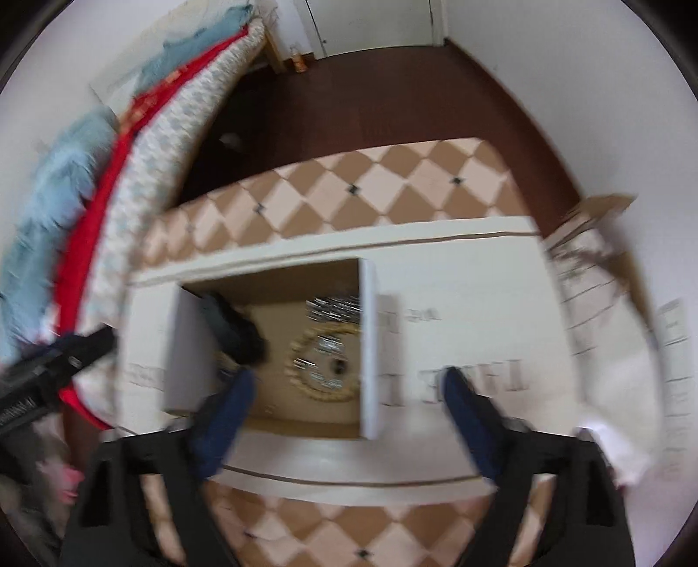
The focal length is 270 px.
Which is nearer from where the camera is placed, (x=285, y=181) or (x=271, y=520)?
(x=271, y=520)

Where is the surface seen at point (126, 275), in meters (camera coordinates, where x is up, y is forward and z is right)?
(0.040, 0.384, -0.420)

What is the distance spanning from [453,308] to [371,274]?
0.094 m

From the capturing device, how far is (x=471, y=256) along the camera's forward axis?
23.8 centimetres

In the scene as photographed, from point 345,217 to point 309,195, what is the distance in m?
0.060

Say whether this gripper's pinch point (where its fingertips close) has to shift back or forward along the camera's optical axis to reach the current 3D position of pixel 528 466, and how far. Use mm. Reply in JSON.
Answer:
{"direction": "back", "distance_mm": 86}

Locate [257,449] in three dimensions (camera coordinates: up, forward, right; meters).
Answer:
(-0.149, 0.220, -0.087)

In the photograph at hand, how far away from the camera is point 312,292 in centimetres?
23.9

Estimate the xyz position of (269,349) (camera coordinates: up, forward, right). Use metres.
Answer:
(-0.051, 0.251, -0.075)

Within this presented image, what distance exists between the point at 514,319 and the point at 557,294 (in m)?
0.061

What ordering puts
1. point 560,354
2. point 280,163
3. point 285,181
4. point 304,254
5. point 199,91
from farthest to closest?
point 280,163, point 199,91, point 285,181, point 304,254, point 560,354

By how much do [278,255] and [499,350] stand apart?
240 millimetres

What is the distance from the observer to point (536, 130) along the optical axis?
2.399 feet

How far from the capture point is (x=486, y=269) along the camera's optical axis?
0.758ft

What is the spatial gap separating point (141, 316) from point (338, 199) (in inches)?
12.73

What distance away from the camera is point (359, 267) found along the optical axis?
0.195m

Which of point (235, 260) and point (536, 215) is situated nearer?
point (235, 260)

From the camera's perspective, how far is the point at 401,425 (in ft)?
0.671

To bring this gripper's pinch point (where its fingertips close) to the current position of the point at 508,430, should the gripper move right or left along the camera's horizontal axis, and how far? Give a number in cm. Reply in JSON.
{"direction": "right", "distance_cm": 4.3}

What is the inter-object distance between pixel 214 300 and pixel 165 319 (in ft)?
0.477

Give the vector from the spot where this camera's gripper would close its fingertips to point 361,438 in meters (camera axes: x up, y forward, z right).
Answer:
(-0.048, 0.016, 0.008)

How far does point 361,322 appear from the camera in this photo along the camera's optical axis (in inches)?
9.29

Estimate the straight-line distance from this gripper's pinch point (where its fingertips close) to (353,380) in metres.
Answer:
0.101

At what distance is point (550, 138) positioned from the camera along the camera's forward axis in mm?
667

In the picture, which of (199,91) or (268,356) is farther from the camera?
(199,91)

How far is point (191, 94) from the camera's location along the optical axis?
0.578 metres

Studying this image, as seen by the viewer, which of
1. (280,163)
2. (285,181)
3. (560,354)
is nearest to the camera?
(560,354)
